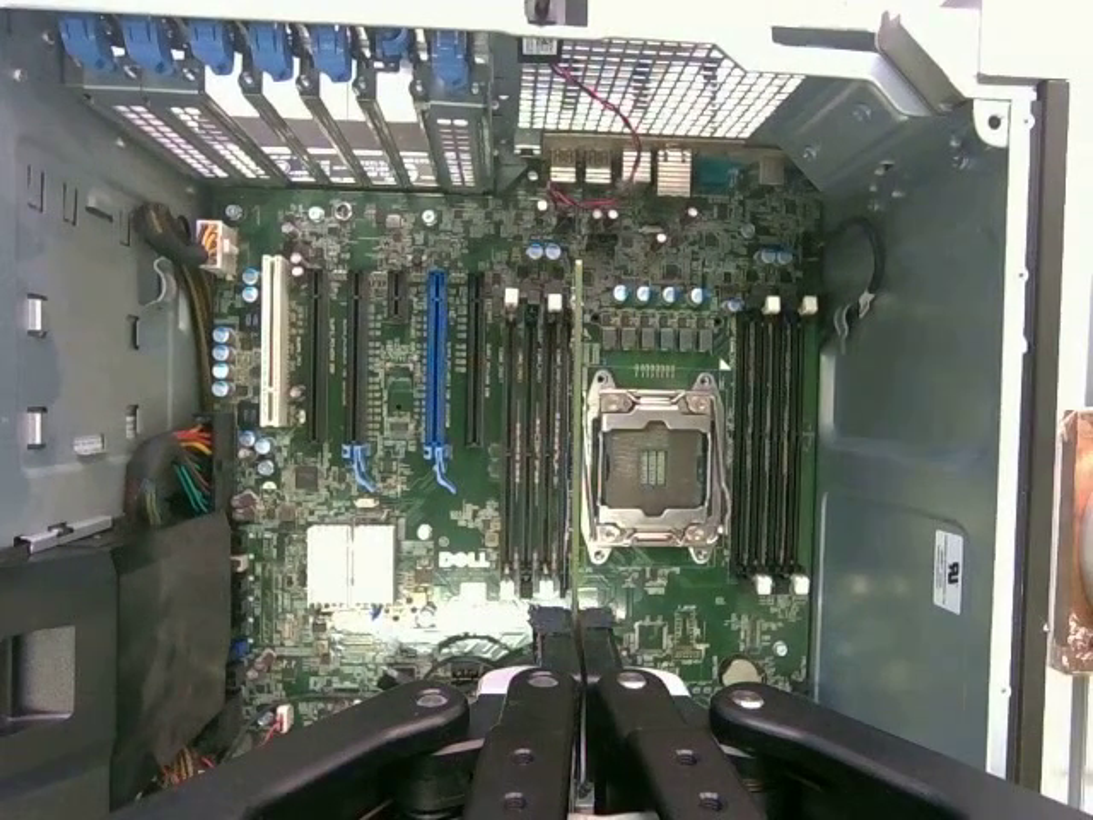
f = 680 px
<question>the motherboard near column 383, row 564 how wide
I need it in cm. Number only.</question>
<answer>30.3</answer>
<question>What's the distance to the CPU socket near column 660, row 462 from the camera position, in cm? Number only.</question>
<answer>35.9</answer>
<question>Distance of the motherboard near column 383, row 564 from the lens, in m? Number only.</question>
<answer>0.346</answer>
